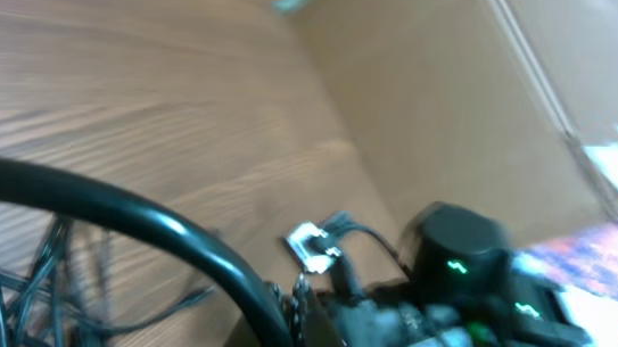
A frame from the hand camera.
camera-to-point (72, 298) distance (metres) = 0.271
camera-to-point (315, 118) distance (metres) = 0.854
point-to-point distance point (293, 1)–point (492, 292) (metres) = 0.893
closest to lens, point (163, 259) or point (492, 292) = point (492, 292)
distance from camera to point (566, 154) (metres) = 0.825
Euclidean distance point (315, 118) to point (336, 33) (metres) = 0.266
